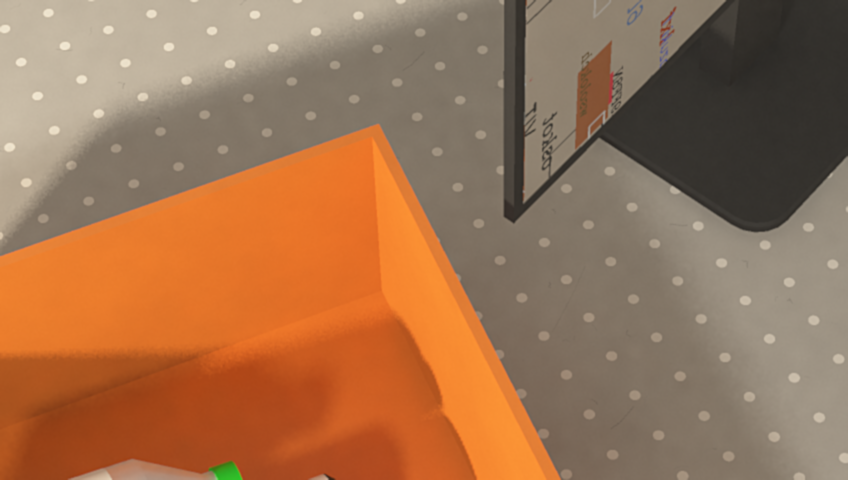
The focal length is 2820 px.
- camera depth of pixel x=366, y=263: 5.8 ft.
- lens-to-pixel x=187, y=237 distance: 5.4 ft.
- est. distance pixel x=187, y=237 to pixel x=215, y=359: 0.4 ft.
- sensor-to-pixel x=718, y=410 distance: 5.7 ft.
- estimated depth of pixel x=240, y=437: 5.7 ft.
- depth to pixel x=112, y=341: 5.6 ft.
